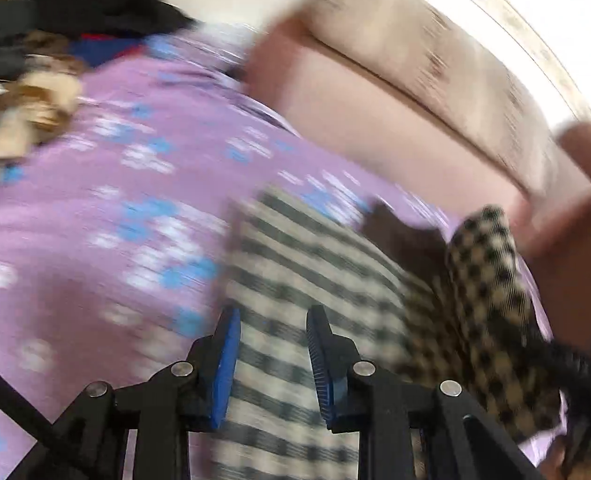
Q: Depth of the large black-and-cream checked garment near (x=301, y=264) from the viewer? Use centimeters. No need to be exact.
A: 25
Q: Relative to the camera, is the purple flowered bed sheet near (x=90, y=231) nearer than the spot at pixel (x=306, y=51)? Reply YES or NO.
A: YES
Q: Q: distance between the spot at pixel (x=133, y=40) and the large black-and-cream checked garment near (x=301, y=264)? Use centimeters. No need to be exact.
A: 57
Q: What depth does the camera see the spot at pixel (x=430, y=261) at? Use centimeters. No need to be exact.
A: 39
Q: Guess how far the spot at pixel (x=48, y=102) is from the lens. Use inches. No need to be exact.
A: 9
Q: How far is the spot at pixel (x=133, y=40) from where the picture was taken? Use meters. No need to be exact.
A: 0.42
